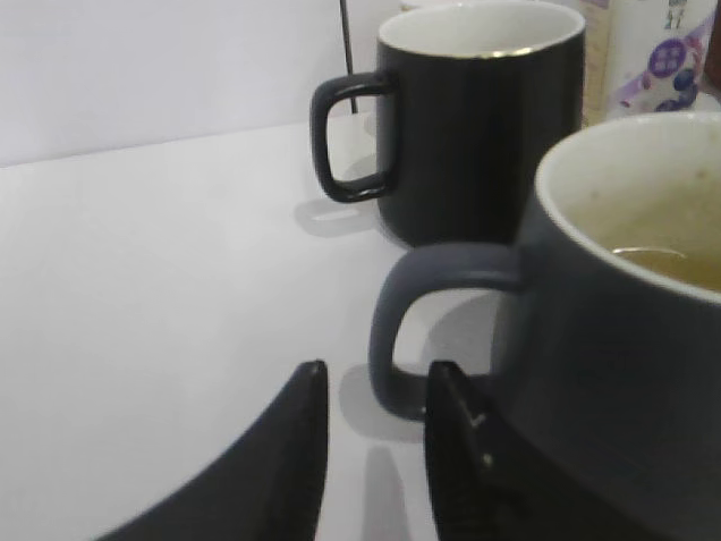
**Please tell me whether the spot at pixel (575, 119) or the spot at pixel (295, 404) is farther from the camera. Reply in plain English.**
Farther: the spot at pixel (575, 119)

**I'm trying to tell which is farther from the camera, the spot at pixel (477, 160) or the spot at pixel (642, 484). Reply in plain English.**
I think the spot at pixel (477, 160).

**Which is closer: the spot at pixel (546, 378), the spot at pixel (167, 298)? Reply in plain English.**
The spot at pixel (546, 378) sits closer.

**Kindly provide the distance between the spot at pixel (167, 298) and the spot at pixel (642, 484). Roughly is fine. Reply in plain English.**
Straight line: 7in.

